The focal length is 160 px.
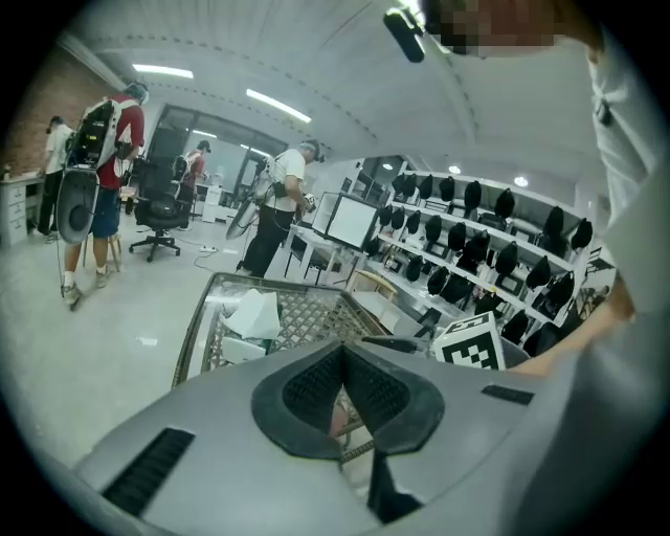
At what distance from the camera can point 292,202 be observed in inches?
51.94

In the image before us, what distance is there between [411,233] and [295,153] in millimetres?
1330

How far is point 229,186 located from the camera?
3278 mm

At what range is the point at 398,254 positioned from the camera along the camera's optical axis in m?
1.803

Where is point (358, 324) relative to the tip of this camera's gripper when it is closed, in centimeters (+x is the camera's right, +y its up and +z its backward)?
(7.3, -17.4, -49.0)

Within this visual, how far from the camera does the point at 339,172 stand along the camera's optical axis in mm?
4367

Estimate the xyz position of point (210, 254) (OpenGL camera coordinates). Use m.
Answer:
(-1.722, 0.156, -1.806)

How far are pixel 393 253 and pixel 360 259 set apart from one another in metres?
0.393

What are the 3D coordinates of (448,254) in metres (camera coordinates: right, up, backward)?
(1.080, 0.112, -1.365)

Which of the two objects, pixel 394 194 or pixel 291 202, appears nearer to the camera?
pixel 291 202

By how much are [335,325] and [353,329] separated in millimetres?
70

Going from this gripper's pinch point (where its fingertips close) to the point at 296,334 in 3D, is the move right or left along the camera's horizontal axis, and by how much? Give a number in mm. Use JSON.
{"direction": "left", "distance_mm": 129}

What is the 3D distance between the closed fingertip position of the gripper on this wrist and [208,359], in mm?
340

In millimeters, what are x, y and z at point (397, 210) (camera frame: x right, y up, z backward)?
(655, 615, -1641)

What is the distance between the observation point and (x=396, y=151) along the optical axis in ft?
8.857

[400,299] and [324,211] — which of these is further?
[400,299]

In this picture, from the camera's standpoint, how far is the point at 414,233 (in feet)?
4.974

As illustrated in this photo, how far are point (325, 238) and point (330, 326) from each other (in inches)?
41.98

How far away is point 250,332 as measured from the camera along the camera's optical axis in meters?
0.263

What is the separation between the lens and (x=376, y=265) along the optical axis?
188.7 cm

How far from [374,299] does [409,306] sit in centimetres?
51.9

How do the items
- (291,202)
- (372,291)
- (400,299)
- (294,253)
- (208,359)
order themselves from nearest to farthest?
1. (208,359)
2. (291,202)
3. (294,253)
4. (400,299)
5. (372,291)

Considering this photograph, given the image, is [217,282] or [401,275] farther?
[401,275]

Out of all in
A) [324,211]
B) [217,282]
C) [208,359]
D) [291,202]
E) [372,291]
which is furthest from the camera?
[372,291]

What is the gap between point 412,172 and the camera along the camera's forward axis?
153.8cm

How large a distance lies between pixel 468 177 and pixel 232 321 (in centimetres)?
189.4

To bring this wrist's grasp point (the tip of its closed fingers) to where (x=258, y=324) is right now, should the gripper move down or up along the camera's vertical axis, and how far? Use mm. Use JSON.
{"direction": "down", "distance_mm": 62}
